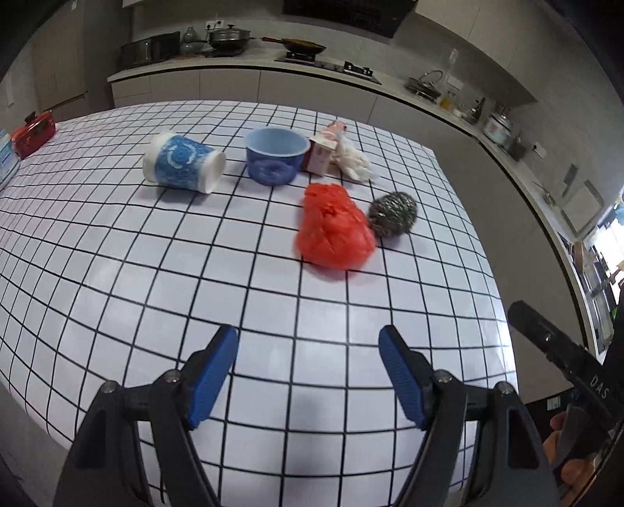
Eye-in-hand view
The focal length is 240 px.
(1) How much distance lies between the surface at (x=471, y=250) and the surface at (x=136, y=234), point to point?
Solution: 46.0 centimetres
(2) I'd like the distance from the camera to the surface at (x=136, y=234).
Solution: 21.5 centimetres
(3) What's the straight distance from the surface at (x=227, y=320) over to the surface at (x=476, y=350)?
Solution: 27.4 centimetres
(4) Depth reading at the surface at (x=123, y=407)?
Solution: 5.5 centimetres
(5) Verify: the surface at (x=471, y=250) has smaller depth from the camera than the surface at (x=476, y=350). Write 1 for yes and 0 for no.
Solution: 0
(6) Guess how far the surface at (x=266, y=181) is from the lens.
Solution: 28.4 centimetres
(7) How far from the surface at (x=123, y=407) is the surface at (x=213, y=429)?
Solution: 10.9 centimetres
